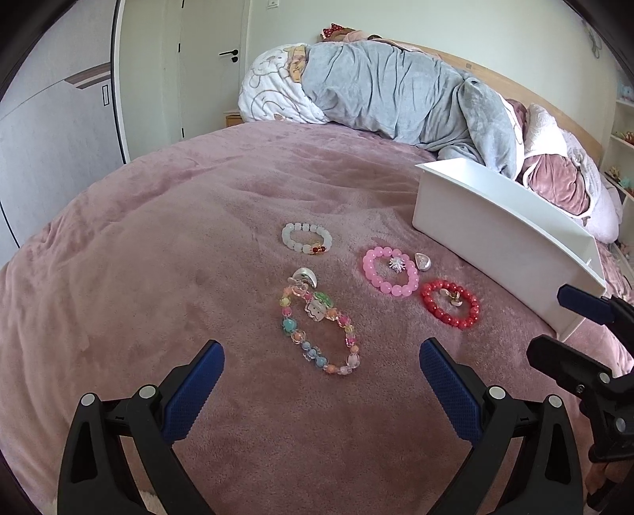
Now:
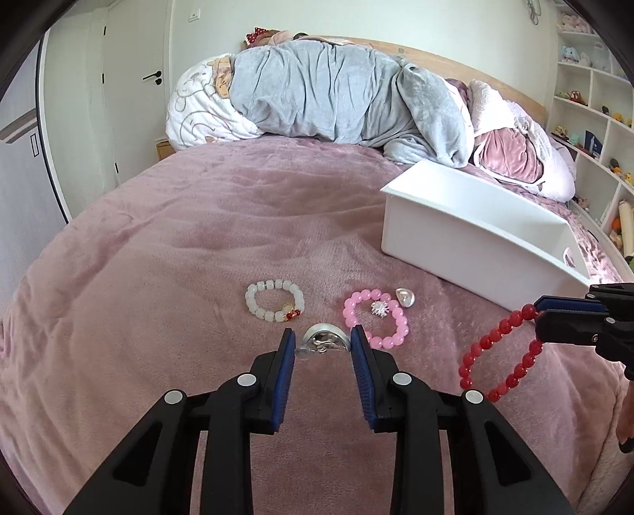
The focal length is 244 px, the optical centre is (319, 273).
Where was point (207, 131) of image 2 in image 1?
[277, 109]
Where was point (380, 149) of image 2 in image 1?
[435, 153]
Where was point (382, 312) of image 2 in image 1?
[399, 268]
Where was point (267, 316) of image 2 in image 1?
[296, 247]
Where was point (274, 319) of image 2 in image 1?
[301, 251]
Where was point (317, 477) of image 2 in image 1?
[294, 381]
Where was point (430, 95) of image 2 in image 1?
[486, 108]
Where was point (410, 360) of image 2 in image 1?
[413, 309]
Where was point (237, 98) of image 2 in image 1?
[308, 84]
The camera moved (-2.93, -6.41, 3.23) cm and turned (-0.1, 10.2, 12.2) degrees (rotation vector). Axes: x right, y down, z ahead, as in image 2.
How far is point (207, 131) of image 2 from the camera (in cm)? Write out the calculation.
Match in image 1: (277, 109)
Lens distortion: too large to triangulate
Depth by eye ≈ 66.6 cm
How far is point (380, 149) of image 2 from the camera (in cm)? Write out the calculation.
Match in image 1: (435, 153)
Lens distortion: too large to triangulate
Depth by eye ≈ 75.6 cm
